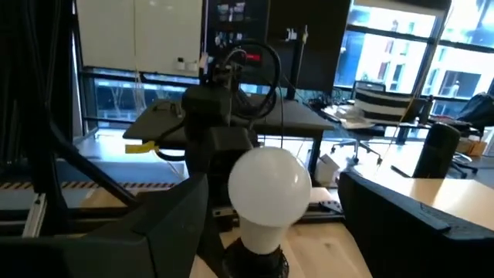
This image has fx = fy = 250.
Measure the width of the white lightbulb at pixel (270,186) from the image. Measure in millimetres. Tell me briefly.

That'd be about 55 millimetres.

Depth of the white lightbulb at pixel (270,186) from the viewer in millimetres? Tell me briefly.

I'd say 163 millimetres.

